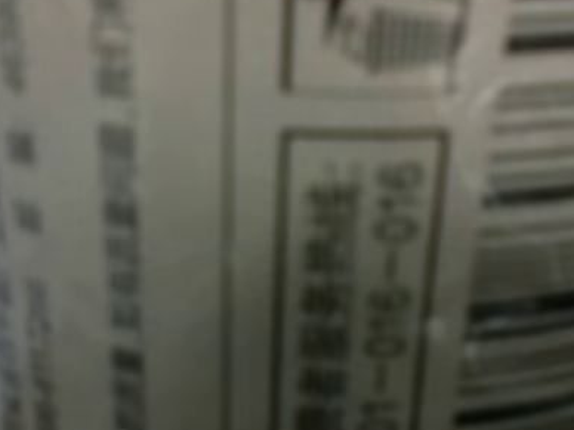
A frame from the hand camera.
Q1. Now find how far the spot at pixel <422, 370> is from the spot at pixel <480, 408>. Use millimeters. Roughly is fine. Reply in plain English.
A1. distance from the spot at pixel <480, 408> to the spot at pixel <422, 370> is roughly 5 mm

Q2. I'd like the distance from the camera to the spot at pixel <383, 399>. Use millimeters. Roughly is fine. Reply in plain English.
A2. Relative to the camera, the spot at pixel <383, 399> sits at a depth of 64 mm.

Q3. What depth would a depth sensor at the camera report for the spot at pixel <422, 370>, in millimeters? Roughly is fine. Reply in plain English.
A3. The range from the camera to the spot at pixel <422, 370> is 64 mm.

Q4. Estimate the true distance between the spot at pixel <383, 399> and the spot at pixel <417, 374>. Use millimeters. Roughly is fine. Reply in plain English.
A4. The direct distance between the spot at pixel <383, 399> and the spot at pixel <417, 374> works out to 3 mm.

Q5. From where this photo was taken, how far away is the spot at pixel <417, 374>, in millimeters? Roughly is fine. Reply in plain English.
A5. The depth of the spot at pixel <417, 374> is 64 mm.

